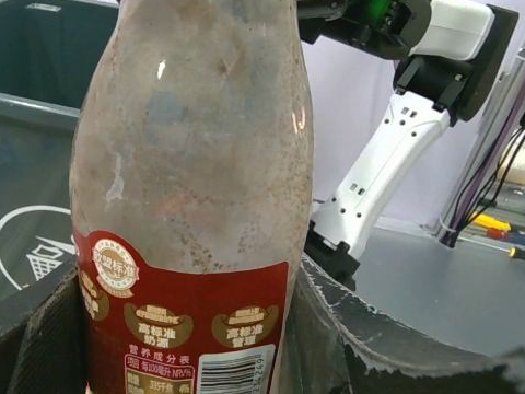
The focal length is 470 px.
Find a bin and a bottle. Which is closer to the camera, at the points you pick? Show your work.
Bin: pixel (12, 118), depth ≈ 31.8 cm
Bottle: pixel (193, 146), depth ≈ 8.7 cm
Comparison: 8.7 < 31.8
Answer: bottle
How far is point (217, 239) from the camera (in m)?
0.092
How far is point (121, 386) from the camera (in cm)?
10.9
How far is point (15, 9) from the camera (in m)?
0.515
